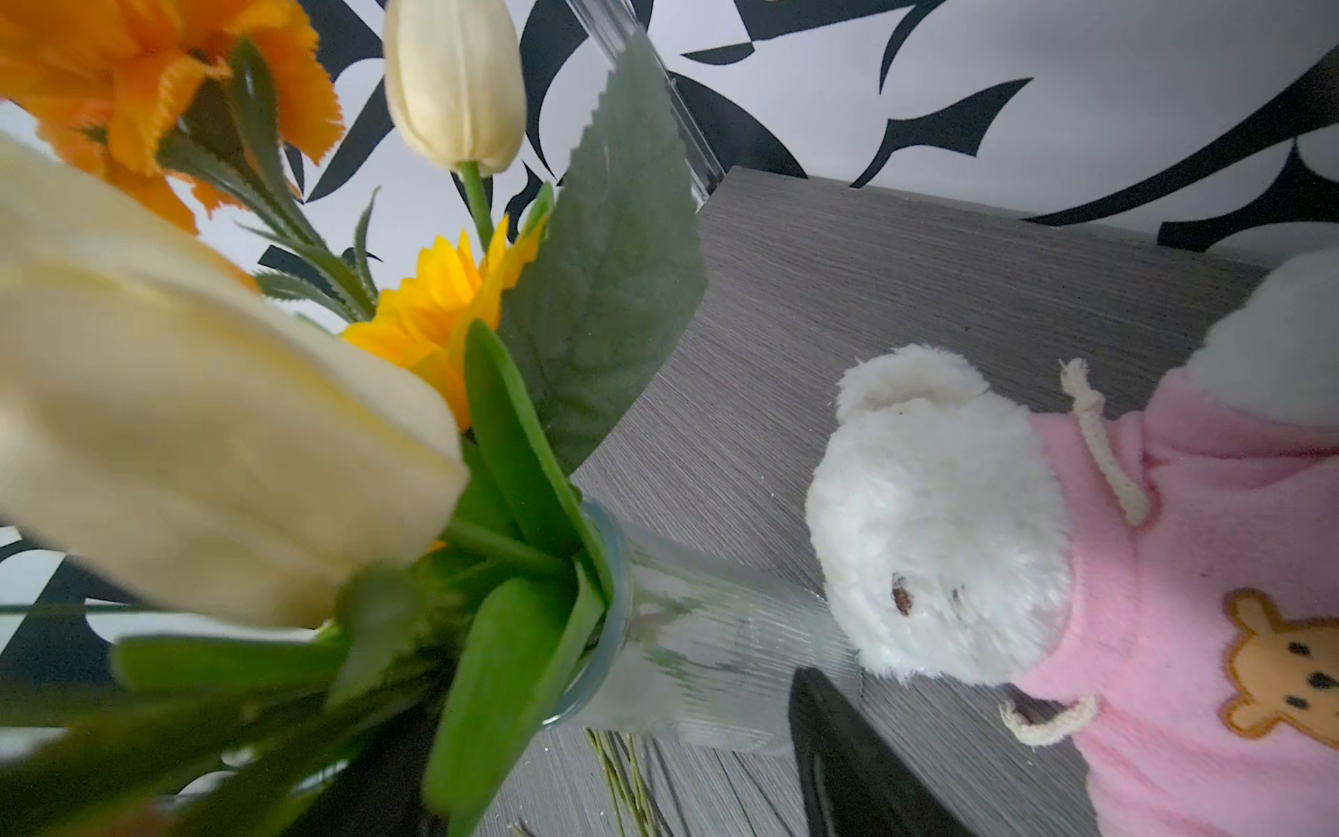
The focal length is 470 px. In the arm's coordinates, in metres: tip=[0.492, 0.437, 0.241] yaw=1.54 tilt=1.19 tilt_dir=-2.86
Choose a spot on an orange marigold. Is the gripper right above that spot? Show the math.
Orange marigold: at (109, 65)
Where the gripper would land: (904, 746)
Error right in the picture ≈ -0.053 m
Error up in the picture ≈ 0.101 m
Picture right, in the arm's axes = (cos(yaw), sin(yaw)) = (cos(1.54), sin(1.54)) = (0.031, 1.000)
Picture up, in the arm's axes = (-sin(yaw), cos(yaw)) = (-1.000, 0.031)
Move = error right * picture right + error up * picture up = -0.053 * (0.031, 1.000) + 0.101 * (-1.000, 0.031) = (-0.103, -0.050) m
Goal = tip + move = (0.492, 0.437) + (-0.103, -0.050) = (0.389, 0.387) m
Distance to move = sqrt((-0.103)^2 + (-0.050)^2) = 0.114 m
Lined up (within 0.02 m)? 0.114 >= 0.02, so no
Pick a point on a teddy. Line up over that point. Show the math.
Teddy: at (1076, 556)
Where the gripper would land: (904, 746)
Error right in the picture ≈ 0.087 m
Error up in the picture ≈ 0.044 m
Picture right, in the arm's axes = (cos(yaw), sin(yaw)) = (cos(1.54), sin(1.54)) = (0.031, 1.000)
Picture up, in the arm's axes = (-sin(yaw), cos(yaw)) = (-1.000, 0.031)
Move = error right * picture right + error up * picture up = 0.087 * (0.031, 1.000) + 0.044 * (-1.000, 0.031) = (-0.041, 0.088) m
Goal = tip + move = (0.492, 0.437) + (-0.041, 0.088) = (0.451, 0.525) m
Distance to move = sqrt((-0.041)^2 + 0.088^2) = 0.097 m
Lined up to begin with (within 0.02 m)? 0.097 >= 0.02, so no
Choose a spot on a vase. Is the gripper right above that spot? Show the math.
Vase: at (708, 635)
Where the gripper would land: (904, 746)
Error right in the picture ≈ -0.025 m
Error up in the picture ≈ 0.025 m
Picture right, in the arm's axes = (cos(yaw), sin(yaw)) = (cos(1.54), sin(1.54)) = (0.031, 1.000)
Picture up, in the arm's axes = (-sin(yaw), cos(yaw)) = (-1.000, 0.031)
Move = error right * picture right + error up * picture up = -0.025 * (0.031, 1.000) + 0.025 * (-1.000, 0.031) = (-0.026, -0.024) m
Goal = tip + move = (0.492, 0.437) + (-0.026, -0.024) = (0.466, 0.413) m
Distance to move = sqrt((-0.026)^2 + (-0.024)^2) = 0.035 m
Lined up (within 0.02 m)? 0.035 >= 0.02, so no
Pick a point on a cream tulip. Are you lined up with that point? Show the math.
Cream tulip: at (453, 54)
Where the gripper would land: (904, 746)
Error right in the picture ≈ 0.003 m
Error up in the picture ≈ 0.112 m
Picture right, in the arm's axes = (cos(yaw), sin(yaw)) = (cos(1.54), sin(1.54)) = (0.031, 1.000)
Picture up, in the arm's axes = (-sin(yaw), cos(yaw)) = (-1.000, 0.031)
Move = error right * picture right + error up * picture up = 0.003 * (0.031, 1.000) + 0.112 * (-1.000, 0.031) = (-0.112, 0.006) m
Goal = tip + move = (0.492, 0.437) + (-0.112, 0.006) = (0.380, 0.443) m
Distance to move = sqrt((-0.112)^2 + 0.006^2) = 0.112 m
Lined up (within 0.02 m)? 0.112 >= 0.02, so no
